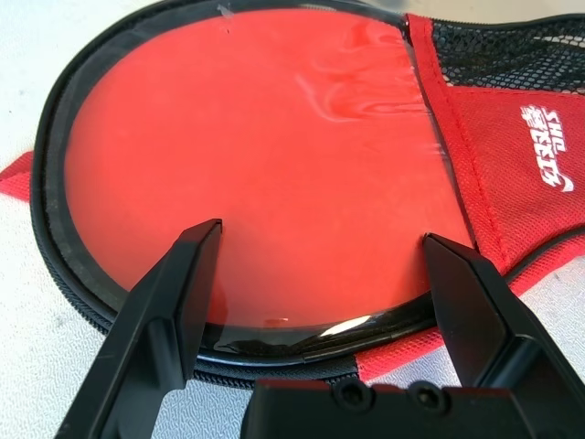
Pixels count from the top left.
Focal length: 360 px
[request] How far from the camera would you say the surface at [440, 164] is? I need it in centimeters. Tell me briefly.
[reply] The surface at [440, 164] sits about 14.2 cm away.
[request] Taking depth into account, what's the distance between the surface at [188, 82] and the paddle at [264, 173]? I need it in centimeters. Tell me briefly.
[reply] They're about 5.4 cm apart.
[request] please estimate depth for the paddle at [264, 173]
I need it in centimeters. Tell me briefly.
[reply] It's 13.2 cm away.
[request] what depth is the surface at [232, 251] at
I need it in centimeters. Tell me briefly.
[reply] Maybe 11.9 cm.
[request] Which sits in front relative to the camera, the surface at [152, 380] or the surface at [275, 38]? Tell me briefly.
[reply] It's the surface at [152, 380].
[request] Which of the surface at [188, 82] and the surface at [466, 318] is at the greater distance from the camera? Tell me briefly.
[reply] The surface at [188, 82], I'd say.
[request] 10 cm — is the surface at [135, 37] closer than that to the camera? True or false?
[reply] False.
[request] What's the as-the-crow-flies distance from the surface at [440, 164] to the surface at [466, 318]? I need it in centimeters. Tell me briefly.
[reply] Around 6.9 cm.
